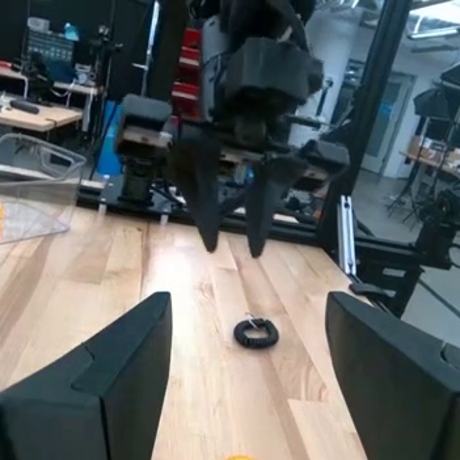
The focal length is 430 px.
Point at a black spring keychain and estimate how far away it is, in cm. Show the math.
Pixel: (254, 323)
Endpoints: (237, 327), (277, 341)
Size in pixels = sqrt((277 - 237)^2 + (341 - 327)^2) = 42 px
True size ≈ 4.7 cm
Depth = focal length * true size / size in pixels = 430 * 4.7 / 42 = 48.1 cm
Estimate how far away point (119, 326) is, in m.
0.084
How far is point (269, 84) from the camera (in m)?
0.275
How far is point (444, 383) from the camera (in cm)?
6.1
